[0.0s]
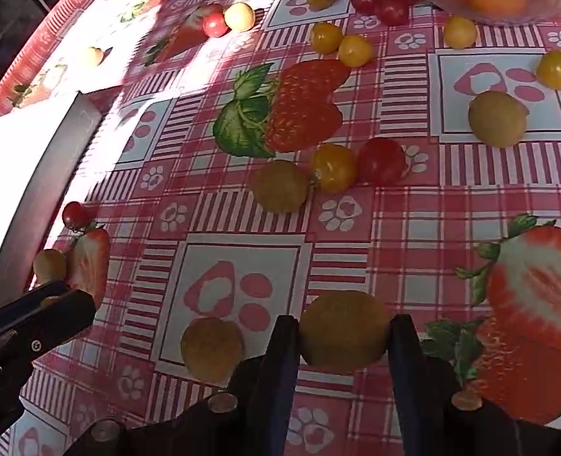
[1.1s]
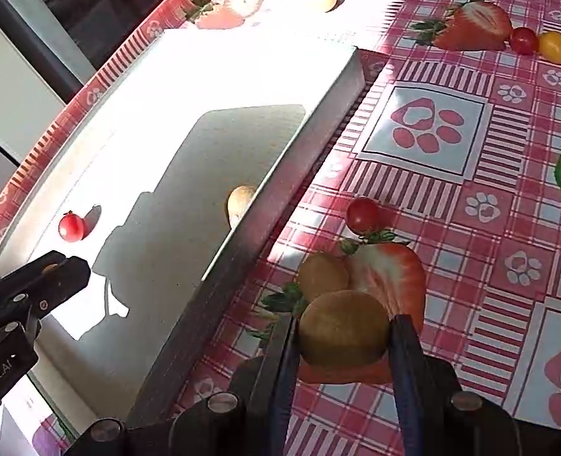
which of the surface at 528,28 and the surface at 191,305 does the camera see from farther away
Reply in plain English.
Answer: In this photo, of the surface at 528,28 and the surface at 191,305, the more distant one is the surface at 528,28.
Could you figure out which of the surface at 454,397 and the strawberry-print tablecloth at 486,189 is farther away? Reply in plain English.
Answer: Of the surface at 454,397 and the strawberry-print tablecloth at 486,189, the one sitting further away is the strawberry-print tablecloth at 486,189.
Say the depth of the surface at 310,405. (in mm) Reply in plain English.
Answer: The distance from the camera to the surface at 310,405 is 176 millimeters.
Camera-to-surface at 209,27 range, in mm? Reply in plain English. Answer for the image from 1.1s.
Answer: Seen from the camera, the surface at 209,27 lies at a depth of 376 millimeters.
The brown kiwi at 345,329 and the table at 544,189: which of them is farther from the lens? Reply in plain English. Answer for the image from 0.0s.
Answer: Between the table at 544,189 and the brown kiwi at 345,329, the one that lies farther from the camera is the table.
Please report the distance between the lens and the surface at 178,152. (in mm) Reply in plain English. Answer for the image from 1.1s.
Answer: The camera is separated from the surface at 178,152 by 287 millimeters.
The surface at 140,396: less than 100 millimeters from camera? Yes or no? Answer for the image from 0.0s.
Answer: no
